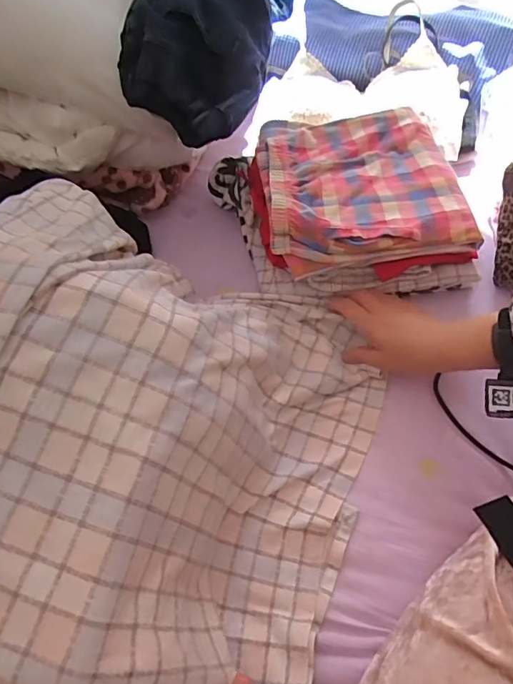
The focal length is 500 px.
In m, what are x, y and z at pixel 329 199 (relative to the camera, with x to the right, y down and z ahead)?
(0.086, -0.166, 0.562)

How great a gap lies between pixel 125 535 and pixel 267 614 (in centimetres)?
18.8

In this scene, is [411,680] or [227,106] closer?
[411,680]

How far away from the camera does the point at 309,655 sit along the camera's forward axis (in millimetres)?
444

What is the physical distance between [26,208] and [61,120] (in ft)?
0.602

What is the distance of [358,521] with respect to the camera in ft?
1.634

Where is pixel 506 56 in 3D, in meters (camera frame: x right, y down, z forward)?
(0.388, -0.443, 0.718)

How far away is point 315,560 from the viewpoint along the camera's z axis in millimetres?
490

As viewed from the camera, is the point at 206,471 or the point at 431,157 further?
the point at 431,157

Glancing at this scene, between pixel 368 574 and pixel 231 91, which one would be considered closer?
pixel 368 574

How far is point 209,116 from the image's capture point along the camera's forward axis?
1.785 feet

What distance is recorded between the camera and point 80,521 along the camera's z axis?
0.366m

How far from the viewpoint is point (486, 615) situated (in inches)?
14.11

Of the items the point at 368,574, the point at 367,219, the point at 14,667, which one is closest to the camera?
the point at 14,667

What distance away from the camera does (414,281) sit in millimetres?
577

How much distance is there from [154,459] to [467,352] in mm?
311

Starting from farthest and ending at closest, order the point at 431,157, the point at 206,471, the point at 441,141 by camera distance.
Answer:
1. the point at 441,141
2. the point at 431,157
3. the point at 206,471

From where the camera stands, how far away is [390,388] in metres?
0.551

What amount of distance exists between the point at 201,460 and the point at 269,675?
195mm

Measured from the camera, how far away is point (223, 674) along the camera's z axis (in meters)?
0.415

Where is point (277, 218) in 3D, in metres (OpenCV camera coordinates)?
(0.024, -0.138, 0.541)

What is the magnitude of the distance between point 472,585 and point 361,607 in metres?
0.129

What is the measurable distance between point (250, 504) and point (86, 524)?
0.185m
